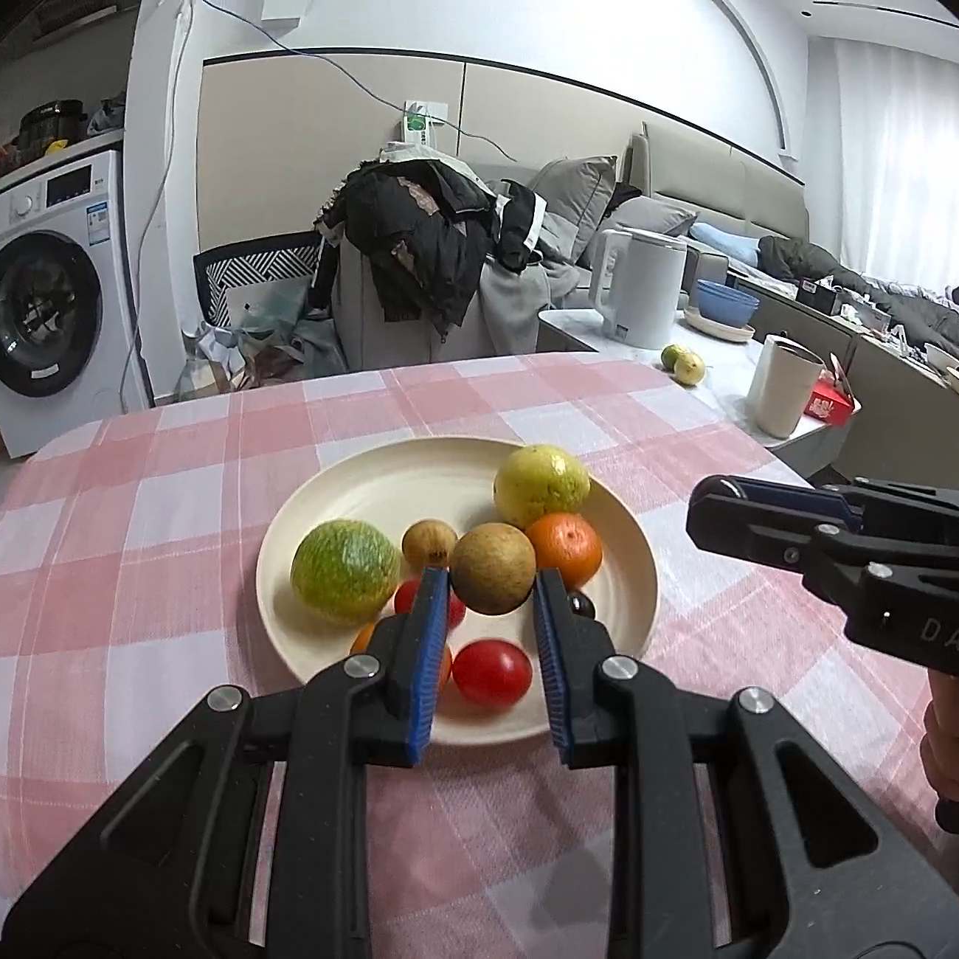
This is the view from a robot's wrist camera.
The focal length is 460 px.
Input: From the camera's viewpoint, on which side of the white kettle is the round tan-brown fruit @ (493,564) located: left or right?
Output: Left
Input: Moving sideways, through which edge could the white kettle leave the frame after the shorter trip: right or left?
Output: Right
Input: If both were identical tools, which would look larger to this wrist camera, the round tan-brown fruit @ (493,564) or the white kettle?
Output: The round tan-brown fruit
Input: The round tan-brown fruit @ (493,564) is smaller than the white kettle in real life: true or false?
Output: True
